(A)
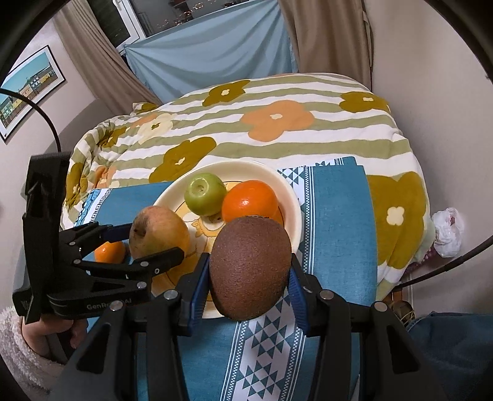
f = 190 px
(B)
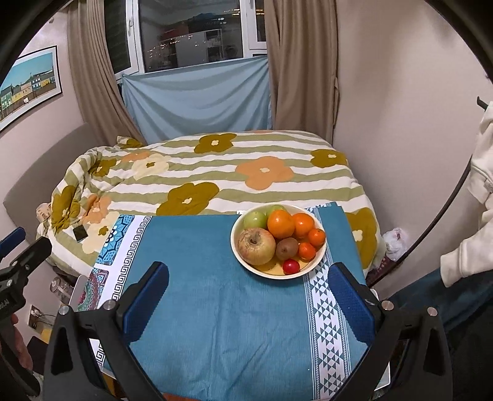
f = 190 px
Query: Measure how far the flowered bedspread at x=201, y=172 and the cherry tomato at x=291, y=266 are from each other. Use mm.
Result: about 776 mm
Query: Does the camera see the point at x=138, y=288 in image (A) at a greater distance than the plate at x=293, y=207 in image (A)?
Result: no
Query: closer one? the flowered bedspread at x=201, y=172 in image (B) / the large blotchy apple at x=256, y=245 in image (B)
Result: the large blotchy apple
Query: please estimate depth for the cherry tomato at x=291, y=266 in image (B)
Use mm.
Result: about 332 mm
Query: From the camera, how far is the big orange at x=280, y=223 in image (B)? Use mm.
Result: about 349 mm
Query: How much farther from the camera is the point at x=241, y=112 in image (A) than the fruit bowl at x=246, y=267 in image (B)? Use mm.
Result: 416 mm
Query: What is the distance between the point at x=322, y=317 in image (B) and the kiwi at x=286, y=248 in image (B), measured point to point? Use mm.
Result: about 148 mm
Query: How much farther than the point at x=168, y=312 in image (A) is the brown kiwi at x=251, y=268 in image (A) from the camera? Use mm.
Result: about 29 mm
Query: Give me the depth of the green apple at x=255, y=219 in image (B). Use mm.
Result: about 393 mm
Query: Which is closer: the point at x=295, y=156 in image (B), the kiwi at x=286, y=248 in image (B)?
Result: the kiwi at x=286, y=248 in image (B)
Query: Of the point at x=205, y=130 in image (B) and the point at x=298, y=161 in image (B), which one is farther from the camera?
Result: the point at x=205, y=130 in image (B)
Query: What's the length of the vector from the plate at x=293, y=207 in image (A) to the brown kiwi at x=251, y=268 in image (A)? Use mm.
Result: about 110 mm
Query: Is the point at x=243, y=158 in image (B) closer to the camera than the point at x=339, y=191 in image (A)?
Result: no
